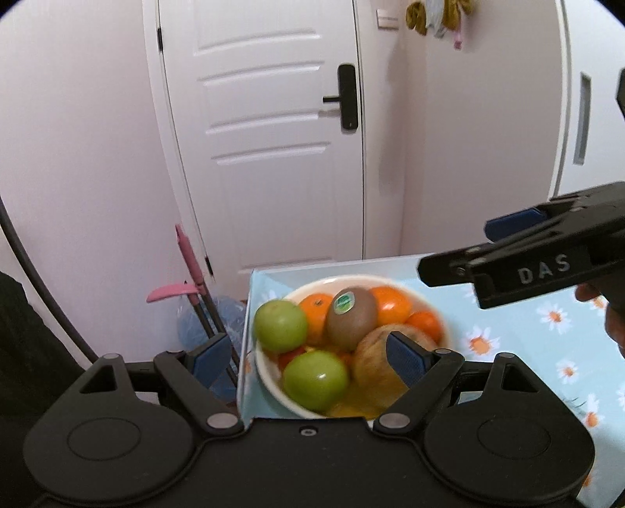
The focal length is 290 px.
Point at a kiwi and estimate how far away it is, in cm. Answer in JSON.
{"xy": [352, 313], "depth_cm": 26.2}
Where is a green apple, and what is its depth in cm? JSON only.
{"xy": [315, 378], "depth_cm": 22.8}
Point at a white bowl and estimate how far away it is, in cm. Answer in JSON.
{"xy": [270, 372], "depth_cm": 26.4}
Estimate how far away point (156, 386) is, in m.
0.087
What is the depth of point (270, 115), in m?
1.024
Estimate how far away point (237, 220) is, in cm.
127.5
